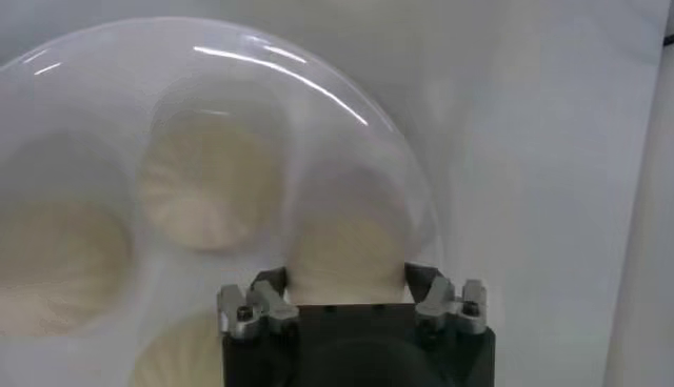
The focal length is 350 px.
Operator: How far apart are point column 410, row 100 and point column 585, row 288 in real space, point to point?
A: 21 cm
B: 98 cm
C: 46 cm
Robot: A
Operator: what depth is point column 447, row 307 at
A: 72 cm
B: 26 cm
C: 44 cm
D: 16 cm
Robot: D
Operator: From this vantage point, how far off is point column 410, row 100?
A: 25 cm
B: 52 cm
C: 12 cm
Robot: A
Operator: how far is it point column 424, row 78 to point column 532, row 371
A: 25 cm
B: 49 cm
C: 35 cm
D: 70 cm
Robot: A
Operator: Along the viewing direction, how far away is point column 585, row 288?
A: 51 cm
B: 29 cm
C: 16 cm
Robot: B
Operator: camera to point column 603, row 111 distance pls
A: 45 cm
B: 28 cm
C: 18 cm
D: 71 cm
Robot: B
